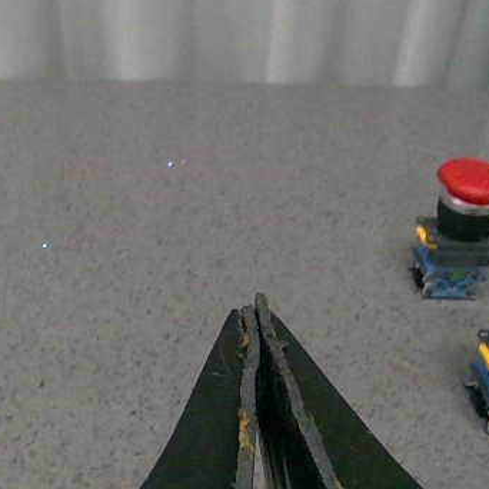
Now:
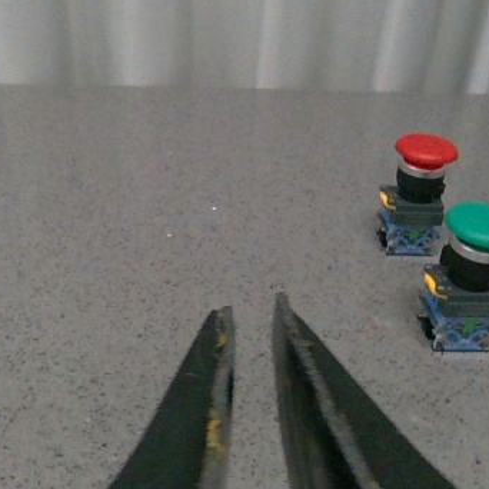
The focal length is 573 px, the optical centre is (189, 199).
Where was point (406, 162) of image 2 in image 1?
[450, 194]
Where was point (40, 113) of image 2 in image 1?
[27, 114]
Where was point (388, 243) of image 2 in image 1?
[424, 285]
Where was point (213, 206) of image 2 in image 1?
[220, 233]
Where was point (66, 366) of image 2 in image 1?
[43, 459]
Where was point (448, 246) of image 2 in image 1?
out of view
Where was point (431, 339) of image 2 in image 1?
[483, 418]
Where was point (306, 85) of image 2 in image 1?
[320, 78]
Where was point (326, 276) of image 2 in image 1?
[353, 328]
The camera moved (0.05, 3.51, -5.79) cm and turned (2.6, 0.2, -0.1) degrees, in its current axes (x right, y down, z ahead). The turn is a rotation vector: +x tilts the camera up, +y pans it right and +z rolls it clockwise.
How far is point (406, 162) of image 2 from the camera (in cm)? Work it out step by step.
Match in image 1: (450, 194)
Lens distortion: small
Without the rotation = (450, 194) rotated by (-2.6, -0.2, 0.1) degrees = (448, 220)
Shift in y = 220 − 162 = 58 px
Pixels from centre = 220 − 199 = 21 px
Depth = (focal length × move down − pixels from centre × move ahead) / shift = (573 × 3.51 − 21 × (-5.79)) / 58 = (2011.23 − (-121.59)) / 58 = 2132.82 / 58 = 36.8 cm
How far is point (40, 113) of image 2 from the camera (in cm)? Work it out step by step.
Match in image 1: (27, 114)
Lens distortion: small
Without the rotation = (27, 114) rotated by (-2.6, -0.2, 0.1) degrees = (26, 140)
Shift in y = 140 − 113 = 27 px
Pixels from centre = 140 − 199 = -59 px
Depth = (focal length × move down − pixels from centre × move ahead) / shift = (573 × 3.51 − (-59) × (-5.79)) / 27 = (2011.23 − 341.61) / 27 = 1669.62 / 27 = 61.8 cm
